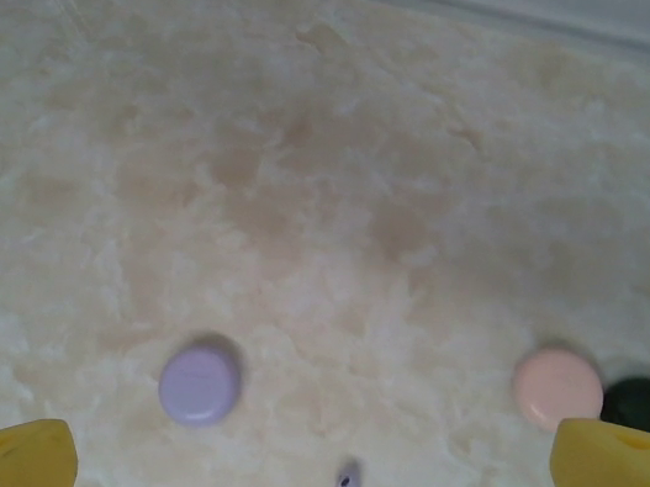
i need the depth for pixel (542,106)

Its depth is about 38.3cm.

Estimate how far from the lens the worktop seen at (286,181) is.

Looks like 36.7cm.

How far off is pixel (149,343) from whoever took this picture?

Roughly 32.1cm.

Distance between the worktop seen at (286,181) and pixel (52,188) please

Roughly 18.6cm.

Work out how far pixel (149,343) is from pixel (260,167).

Around 15.2cm.

What's the range from the camera to pixel (52,188)?

Looks like 37.5cm.

What's the distance from my viewpoint to pixel (399,106)?

I'd say 39.0cm.

